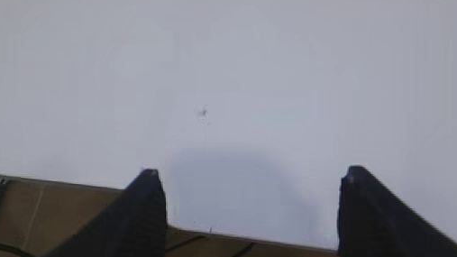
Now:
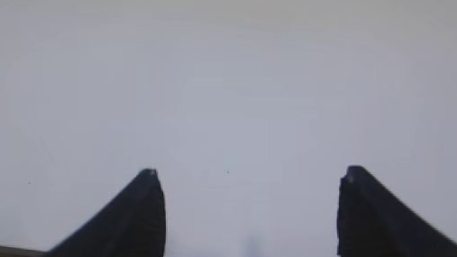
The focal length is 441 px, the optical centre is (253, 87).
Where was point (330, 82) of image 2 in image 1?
[382, 15]
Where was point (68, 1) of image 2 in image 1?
out of view
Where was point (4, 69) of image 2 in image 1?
[60, 16]
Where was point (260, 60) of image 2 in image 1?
out of view
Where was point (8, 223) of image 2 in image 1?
[83, 162]
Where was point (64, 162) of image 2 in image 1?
[126, 106]
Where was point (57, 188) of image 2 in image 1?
[122, 131]
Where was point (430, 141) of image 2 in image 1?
out of view
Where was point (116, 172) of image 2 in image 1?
[174, 115]
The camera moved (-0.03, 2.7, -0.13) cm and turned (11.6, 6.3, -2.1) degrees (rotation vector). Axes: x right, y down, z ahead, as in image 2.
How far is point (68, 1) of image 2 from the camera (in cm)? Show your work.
In image 1: out of view, so can't triangulate
Estimated depth ~ 49.6 cm
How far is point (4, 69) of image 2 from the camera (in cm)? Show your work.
In image 1: (60, 16)
Lens distortion: small
Corrected for the turn = (60, 16) rotated by (-11.6, -6.3, 2.1) degrees = (3, 96)
Disparity in y = 96 - 69 = 27 px
Pixels from centre = 96 - 87 = 9 px
Depth = (focal length * move down - pixels from centre * move ahead) / disparity = (441 * 2.7 - 9 * (-0.13)) / 27 = (1190.7 - (-1.17)) / 27 = 1191.87 / 27 = 44.1 cm
